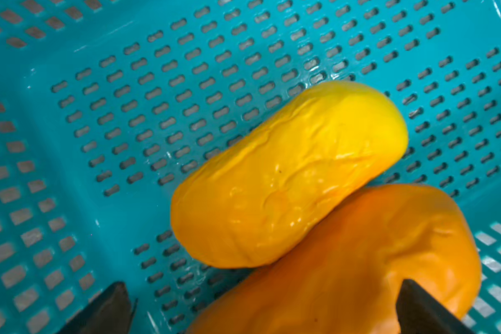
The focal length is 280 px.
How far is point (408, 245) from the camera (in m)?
0.115
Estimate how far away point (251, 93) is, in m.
0.165
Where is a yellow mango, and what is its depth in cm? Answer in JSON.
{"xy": [247, 206], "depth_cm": 11.9}
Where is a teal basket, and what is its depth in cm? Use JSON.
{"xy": [96, 30], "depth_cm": 15.6}
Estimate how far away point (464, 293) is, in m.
0.112
